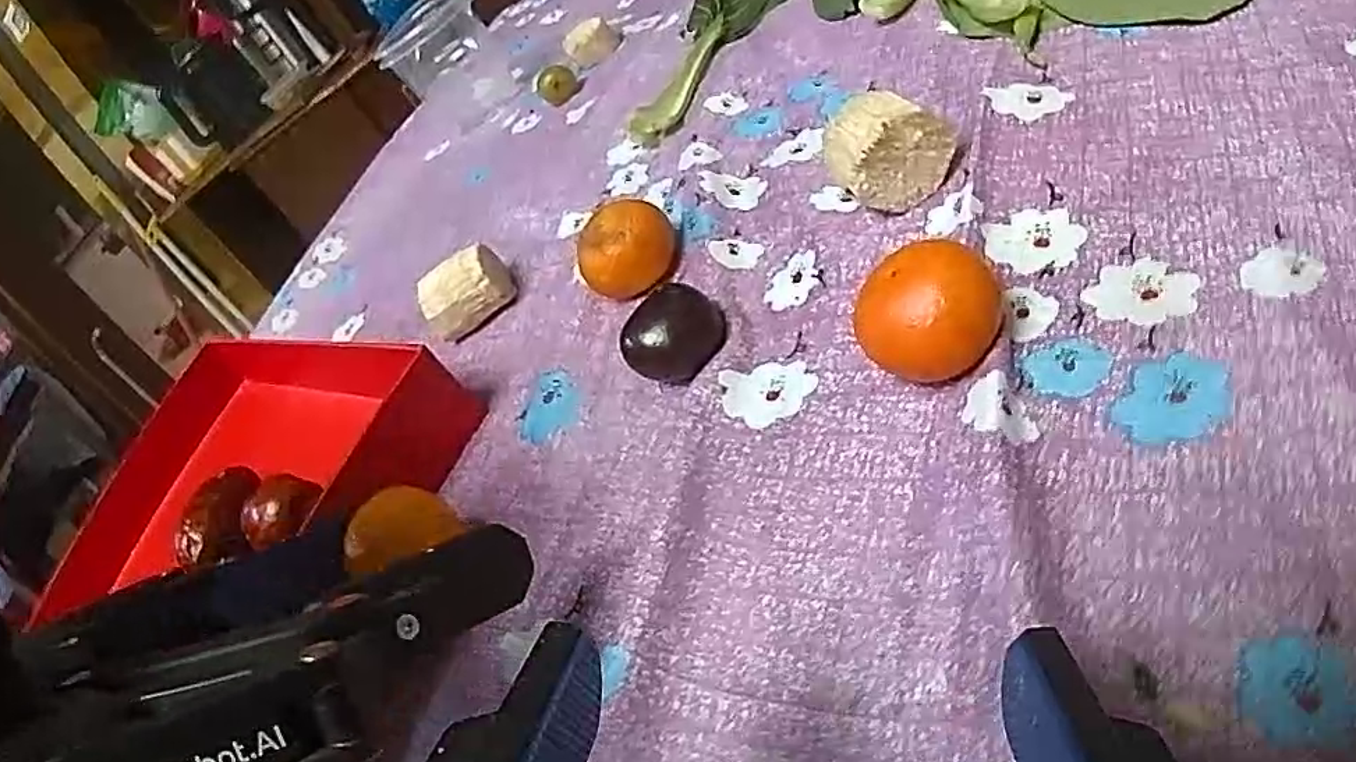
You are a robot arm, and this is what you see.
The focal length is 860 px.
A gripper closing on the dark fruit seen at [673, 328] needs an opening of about 2.8 centimetres.
